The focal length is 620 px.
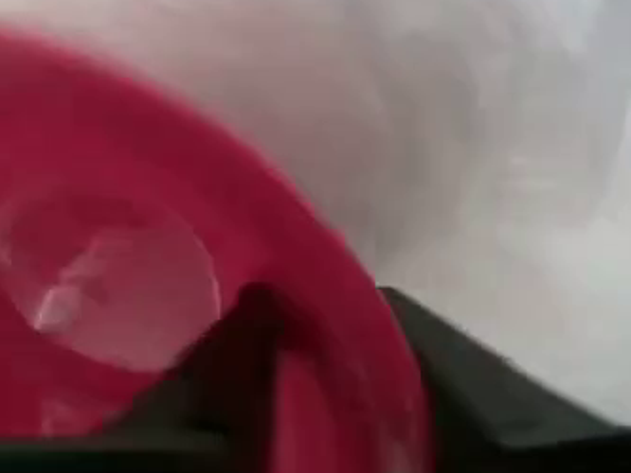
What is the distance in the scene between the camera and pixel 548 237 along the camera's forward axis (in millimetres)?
125

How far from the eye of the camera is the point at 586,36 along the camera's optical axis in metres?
0.111

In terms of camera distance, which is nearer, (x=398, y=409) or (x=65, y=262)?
(x=398, y=409)

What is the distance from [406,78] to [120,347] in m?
0.078

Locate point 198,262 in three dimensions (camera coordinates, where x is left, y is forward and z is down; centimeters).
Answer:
(2.4, 12.2, 0.5)

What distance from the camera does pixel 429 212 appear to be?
124 millimetres

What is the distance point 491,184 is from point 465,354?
51mm

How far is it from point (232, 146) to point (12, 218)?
46mm

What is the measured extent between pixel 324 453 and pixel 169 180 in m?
0.057

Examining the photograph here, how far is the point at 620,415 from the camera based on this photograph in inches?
5.54

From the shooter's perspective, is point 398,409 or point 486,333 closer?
point 398,409

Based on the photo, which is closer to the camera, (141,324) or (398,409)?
(398,409)

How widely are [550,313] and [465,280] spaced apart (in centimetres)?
1.9

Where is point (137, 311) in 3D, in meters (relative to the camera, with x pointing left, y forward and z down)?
(0.036, 0.122, 0.015)

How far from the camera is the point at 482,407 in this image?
0.066 m

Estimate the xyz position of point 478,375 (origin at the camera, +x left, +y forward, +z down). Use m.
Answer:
(-0.019, 0.074, 0.016)

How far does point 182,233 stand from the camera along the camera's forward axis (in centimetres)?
12.1

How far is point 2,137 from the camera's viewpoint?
0.359 feet

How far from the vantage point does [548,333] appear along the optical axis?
13.3cm

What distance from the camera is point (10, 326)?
0.396 ft

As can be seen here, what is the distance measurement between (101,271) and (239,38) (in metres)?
0.053
